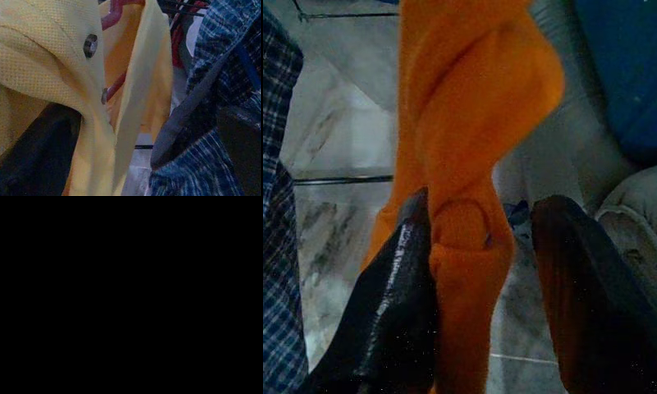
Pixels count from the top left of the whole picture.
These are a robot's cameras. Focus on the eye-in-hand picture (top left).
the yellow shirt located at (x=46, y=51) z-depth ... 7.3 cm
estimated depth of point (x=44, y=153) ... 6.6 cm
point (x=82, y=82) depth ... 8.3 cm
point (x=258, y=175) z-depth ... 7.0 cm
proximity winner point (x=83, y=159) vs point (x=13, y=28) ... point (x=13, y=28)
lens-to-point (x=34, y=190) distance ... 6.2 cm
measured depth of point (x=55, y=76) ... 7.4 cm
